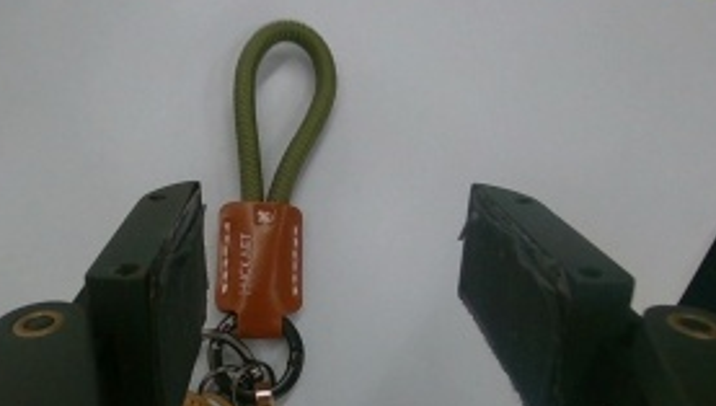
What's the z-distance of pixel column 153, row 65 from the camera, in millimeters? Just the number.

184

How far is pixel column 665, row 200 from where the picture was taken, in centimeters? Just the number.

22.1

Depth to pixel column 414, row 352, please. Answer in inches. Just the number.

7.0

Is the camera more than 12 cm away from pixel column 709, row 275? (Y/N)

Y

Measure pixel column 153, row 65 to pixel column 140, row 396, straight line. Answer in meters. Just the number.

0.136

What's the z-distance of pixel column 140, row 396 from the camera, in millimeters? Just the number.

76

